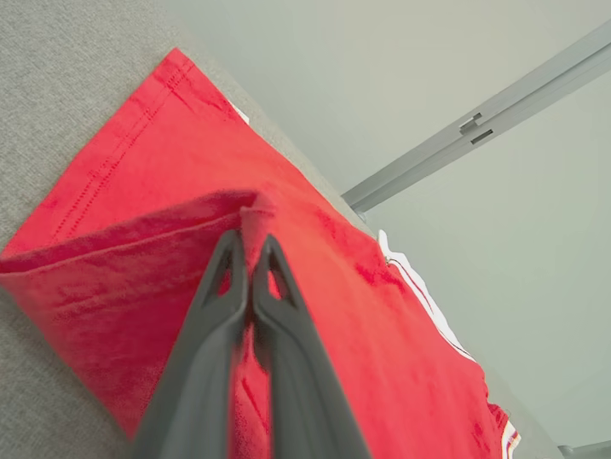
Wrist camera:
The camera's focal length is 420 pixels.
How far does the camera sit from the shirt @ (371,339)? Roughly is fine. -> From the lens, the shirt @ (371,339) is about 30 cm away.
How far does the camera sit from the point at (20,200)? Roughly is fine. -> From the lens, the point at (20,200) is about 15 cm away.
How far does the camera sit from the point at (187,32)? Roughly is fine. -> From the lens, the point at (187,32) is about 34 cm away.
